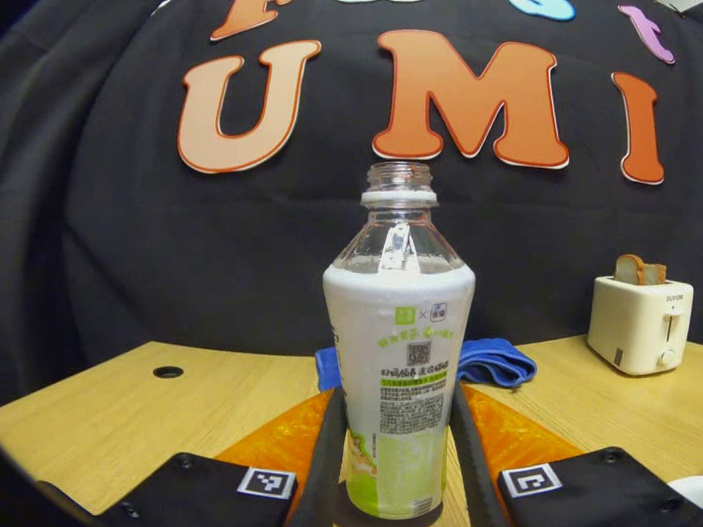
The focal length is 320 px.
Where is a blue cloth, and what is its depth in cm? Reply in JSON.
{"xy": [498, 364], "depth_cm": 41.0}
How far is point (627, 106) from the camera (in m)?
0.500
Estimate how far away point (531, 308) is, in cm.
55.5
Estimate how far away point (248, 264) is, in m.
0.501
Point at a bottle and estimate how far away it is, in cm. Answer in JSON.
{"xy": [397, 277], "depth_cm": 9.3}
